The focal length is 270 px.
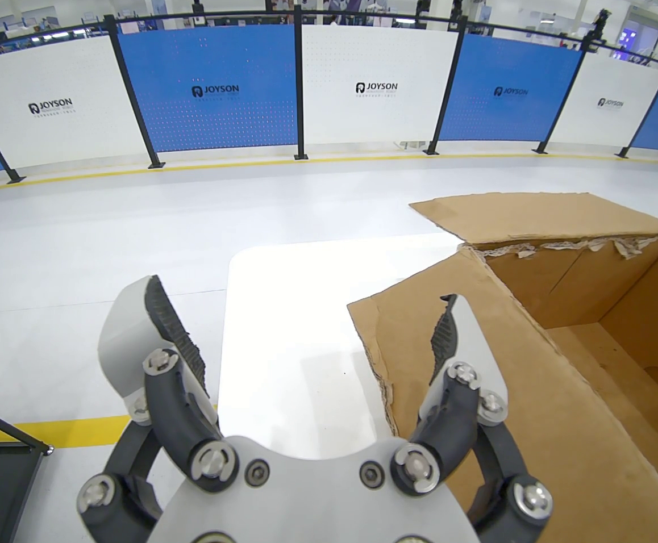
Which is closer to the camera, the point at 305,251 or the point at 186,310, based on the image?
the point at 305,251

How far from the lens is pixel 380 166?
2717 mm

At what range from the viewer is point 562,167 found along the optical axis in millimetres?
3031

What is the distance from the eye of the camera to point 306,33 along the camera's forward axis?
87.86 inches

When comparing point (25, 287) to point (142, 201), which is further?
point (142, 201)

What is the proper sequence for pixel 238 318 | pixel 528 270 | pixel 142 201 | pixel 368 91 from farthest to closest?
pixel 368 91, pixel 142 201, pixel 238 318, pixel 528 270

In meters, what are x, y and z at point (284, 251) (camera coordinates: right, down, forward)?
(-0.081, -0.035, 0.495)

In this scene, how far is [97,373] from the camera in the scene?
100.6cm

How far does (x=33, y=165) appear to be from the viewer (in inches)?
88.68

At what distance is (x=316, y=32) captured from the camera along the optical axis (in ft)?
7.361

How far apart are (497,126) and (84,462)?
165.36 inches

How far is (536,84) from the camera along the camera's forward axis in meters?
2.877

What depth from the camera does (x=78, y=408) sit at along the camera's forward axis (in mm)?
900

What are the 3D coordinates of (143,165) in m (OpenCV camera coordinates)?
(-1.784, -1.026, 2.499)

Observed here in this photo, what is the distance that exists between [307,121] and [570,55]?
2817mm

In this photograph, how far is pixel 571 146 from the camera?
343.5cm

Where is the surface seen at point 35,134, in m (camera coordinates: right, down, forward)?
(-2.599, -1.235, 2.115)

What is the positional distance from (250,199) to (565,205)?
6.628 feet

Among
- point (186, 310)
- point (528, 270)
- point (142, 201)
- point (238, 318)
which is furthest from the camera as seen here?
point (142, 201)

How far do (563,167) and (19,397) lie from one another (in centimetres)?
463.5

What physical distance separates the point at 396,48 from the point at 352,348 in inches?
118.41

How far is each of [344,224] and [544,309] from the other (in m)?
1.590

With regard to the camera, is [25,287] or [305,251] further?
[25,287]
